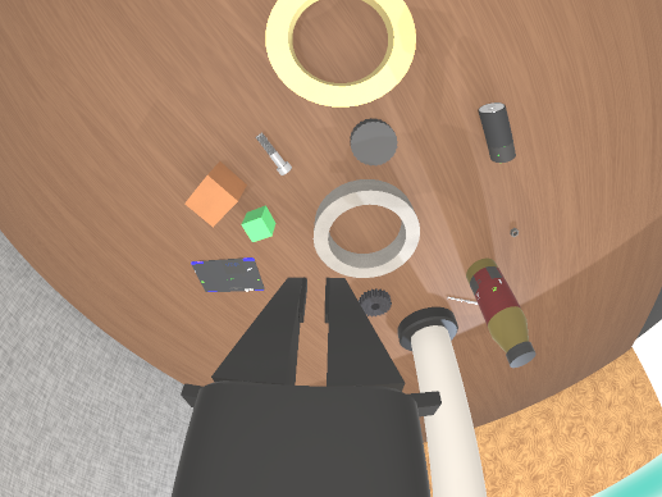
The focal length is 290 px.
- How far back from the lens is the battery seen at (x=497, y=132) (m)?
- 0.204 metres.
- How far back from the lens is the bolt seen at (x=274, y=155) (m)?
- 0.239 metres.
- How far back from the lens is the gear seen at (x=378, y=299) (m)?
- 0.347 metres.
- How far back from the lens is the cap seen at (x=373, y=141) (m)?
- 0.228 metres.
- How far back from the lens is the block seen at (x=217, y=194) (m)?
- 0.236 metres.
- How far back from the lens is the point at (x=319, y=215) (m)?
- 0.262 metres.
